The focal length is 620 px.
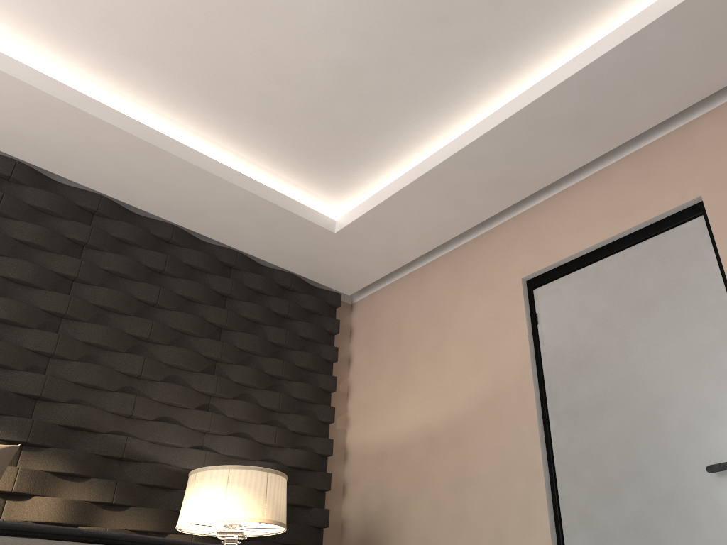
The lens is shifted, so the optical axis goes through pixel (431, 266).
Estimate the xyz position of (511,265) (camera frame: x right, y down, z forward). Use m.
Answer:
(0.44, -0.01, 3.44)

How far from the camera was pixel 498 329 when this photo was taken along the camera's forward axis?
3.34 metres

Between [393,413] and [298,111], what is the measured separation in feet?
5.92

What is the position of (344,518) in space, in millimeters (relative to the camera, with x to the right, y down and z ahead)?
(-519, 1491, 3693)

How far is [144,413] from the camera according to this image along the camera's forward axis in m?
3.02

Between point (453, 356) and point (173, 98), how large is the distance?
1.95 m

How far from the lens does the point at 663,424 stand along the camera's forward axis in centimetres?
257

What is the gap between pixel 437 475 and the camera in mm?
3283

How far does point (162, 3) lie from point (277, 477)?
2.05 m

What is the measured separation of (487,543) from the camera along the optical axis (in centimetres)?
291

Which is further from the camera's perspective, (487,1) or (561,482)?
(561,482)

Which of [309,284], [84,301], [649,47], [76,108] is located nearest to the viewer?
[649,47]

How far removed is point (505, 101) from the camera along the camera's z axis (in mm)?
3036

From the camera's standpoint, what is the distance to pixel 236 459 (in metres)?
3.31

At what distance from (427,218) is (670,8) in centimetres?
165

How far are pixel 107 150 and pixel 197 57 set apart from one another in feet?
2.24

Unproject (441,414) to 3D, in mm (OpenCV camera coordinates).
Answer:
(52, 813, 3416)

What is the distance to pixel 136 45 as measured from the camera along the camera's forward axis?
2.70 meters

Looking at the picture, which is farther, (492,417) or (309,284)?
(309,284)

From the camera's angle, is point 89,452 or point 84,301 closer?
point 89,452

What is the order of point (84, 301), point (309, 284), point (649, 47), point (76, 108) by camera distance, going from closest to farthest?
point (649, 47) < point (76, 108) < point (84, 301) < point (309, 284)

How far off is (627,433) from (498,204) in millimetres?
1397

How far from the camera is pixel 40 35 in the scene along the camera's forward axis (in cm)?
264
